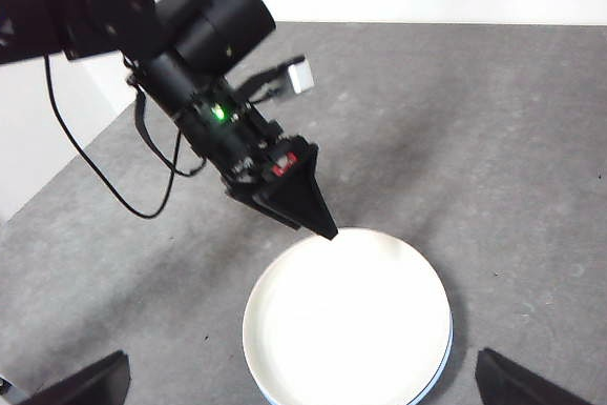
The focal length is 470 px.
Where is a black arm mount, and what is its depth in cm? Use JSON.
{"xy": [181, 46], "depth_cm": 32.7}
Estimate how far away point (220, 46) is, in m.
0.331
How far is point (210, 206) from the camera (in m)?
0.657
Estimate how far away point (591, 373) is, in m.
0.393
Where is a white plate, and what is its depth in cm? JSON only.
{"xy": [349, 325], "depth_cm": 47.3}
